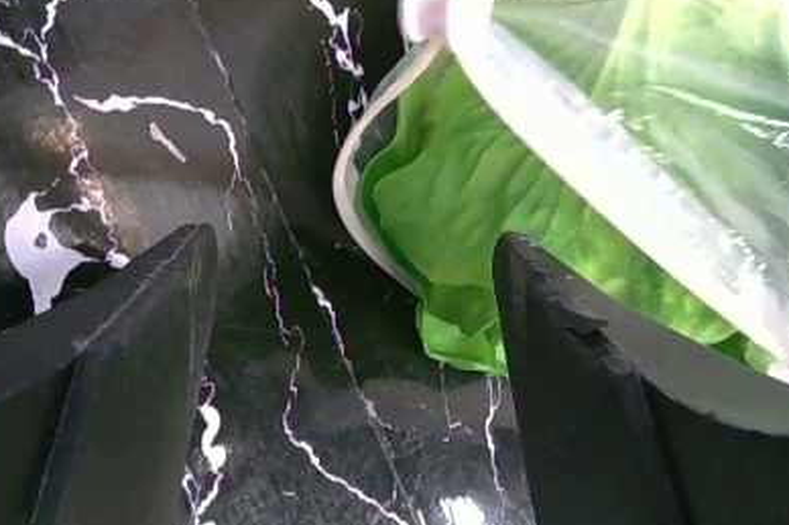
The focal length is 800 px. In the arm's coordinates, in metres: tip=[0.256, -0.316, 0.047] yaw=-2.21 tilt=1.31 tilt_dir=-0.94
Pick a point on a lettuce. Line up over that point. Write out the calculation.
Lettuce: pixel (527, 192)
Where the gripper would land: (228, 277)
Offset right in the image ≈ 0.043 m
Offset up in the image ≈ 0.019 m
Image right, in the arm's axes = (cos(yaw), sin(yaw)) = (cos(-2.21), sin(-2.21)) = (-0.597, -0.803)
Image up, in the arm's axes = (-sin(yaw), cos(yaw)) = (0.803, -0.597)
Move = offset right * image right + offset up * image up = 0.043 * (-0.597, -0.803) + 0.019 * (0.803, -0.597) = (-0.010, -0.046) m
Goal = tip + move = (0.256, -0.316) + (-0.010, -0.046) = (0.246, -0.362) m
Distance to move = sqrt((-0.010)^2 + (-0.046)^2) = 0.047 m
Lined up before the move (within 0.02 m)? 0.047 >= 0.02, so no
